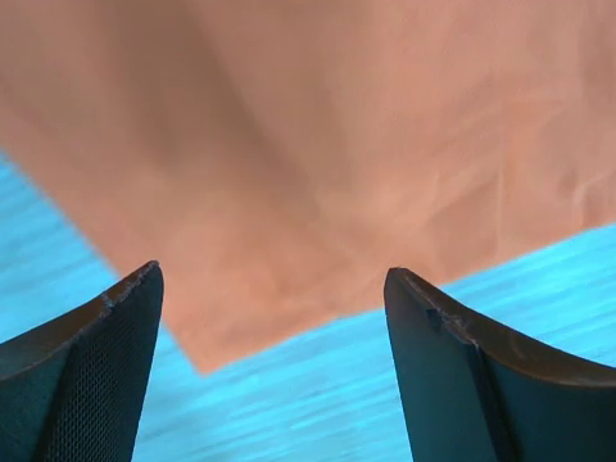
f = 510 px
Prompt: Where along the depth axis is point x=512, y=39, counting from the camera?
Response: 16.0 cm

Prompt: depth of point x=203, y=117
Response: 16.2 cm

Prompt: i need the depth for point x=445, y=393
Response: 9.9 cm

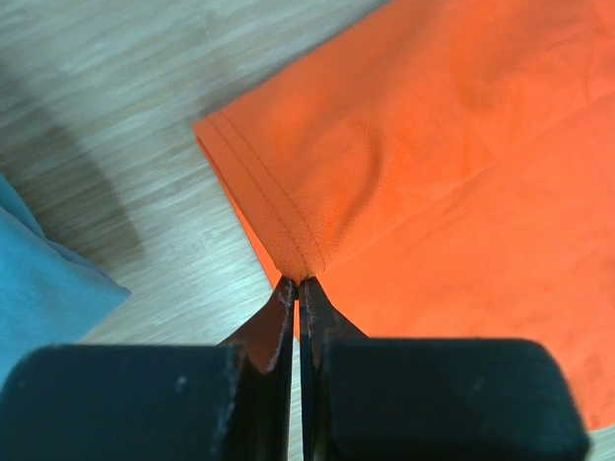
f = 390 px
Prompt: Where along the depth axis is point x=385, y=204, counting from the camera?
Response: 17.4 cm

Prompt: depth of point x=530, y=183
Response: 23.6 cm

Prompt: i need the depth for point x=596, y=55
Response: 20.7 cm

